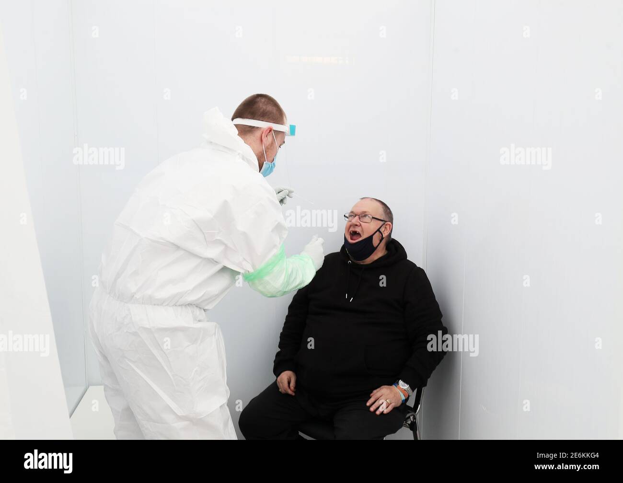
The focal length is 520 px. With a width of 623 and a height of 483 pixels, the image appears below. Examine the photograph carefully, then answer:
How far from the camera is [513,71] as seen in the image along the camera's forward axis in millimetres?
1708

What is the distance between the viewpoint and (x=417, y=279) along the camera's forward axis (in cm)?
236

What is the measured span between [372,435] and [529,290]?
90 centimetres

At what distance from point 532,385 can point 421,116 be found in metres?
1.53

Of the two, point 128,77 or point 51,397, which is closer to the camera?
point 51,397

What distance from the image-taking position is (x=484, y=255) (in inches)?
77.8

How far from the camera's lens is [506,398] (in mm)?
1762

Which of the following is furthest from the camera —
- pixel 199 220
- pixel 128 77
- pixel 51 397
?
pixel 128 77

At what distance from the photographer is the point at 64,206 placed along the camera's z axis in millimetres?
2439

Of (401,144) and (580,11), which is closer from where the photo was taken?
(580,11)

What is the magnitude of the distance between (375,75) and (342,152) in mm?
415

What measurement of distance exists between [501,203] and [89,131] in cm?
194

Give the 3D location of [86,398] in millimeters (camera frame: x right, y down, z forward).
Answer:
(-1116, 783, 2580)

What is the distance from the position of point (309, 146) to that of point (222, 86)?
521 mm

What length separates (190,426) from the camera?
5.72 ft

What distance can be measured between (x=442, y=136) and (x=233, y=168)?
3.79 feet

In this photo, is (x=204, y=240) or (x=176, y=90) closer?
(x=204, y=240)

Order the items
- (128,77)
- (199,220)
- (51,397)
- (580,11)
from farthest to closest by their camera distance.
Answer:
(128,77), (199,220), (580,11), (51,397)

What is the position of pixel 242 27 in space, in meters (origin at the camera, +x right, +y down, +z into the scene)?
(-0.34, -1.05, 2.55)

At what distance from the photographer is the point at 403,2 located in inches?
102

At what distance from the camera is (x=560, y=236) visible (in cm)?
141

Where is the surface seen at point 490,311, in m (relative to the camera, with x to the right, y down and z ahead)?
(0.66, 0.26, 1.92)
